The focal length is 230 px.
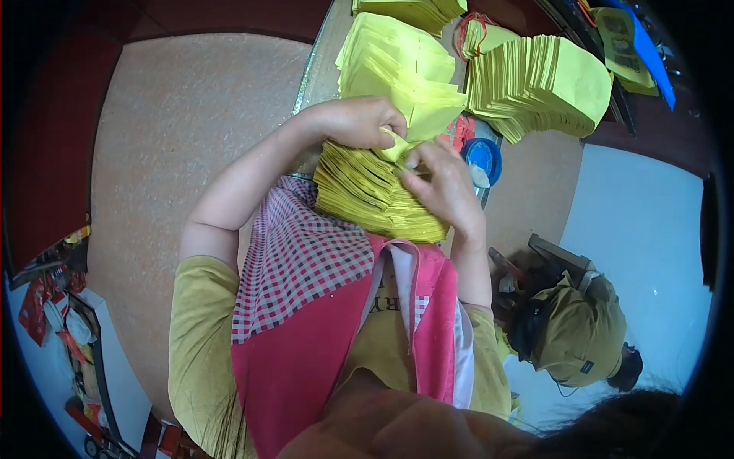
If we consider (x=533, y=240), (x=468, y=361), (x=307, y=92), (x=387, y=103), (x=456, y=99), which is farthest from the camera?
(x=533, y=240)

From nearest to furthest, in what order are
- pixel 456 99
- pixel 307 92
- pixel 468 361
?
pixel 468 361
pixel 456 99
pixel 307 92

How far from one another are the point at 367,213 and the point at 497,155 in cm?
37.5

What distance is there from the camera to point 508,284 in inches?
46.45

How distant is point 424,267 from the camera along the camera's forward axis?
0.907 ft

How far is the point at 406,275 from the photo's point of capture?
0.253 meters

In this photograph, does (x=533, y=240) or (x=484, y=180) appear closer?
(x=484, y=180)

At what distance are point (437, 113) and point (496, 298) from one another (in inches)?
52.84

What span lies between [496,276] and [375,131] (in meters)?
1.333

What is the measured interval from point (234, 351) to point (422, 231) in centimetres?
29.8

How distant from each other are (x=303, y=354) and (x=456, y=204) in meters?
0.231

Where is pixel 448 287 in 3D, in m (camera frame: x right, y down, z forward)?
(0.098, 0.062, 0.242)

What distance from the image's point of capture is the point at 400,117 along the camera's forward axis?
265 mm

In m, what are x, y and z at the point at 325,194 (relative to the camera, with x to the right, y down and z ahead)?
(-0.046, -0.048, 0.300)

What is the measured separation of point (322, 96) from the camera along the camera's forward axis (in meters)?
0.361

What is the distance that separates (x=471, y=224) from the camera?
276mm

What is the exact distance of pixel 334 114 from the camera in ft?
0.734

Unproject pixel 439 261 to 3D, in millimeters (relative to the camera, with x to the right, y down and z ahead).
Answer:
(98, 37, 278)

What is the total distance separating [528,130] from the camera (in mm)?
396

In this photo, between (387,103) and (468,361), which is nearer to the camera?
(468,361)

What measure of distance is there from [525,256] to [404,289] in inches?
60.41

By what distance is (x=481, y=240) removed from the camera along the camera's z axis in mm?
288

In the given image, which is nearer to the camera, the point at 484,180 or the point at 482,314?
the point at 482,314
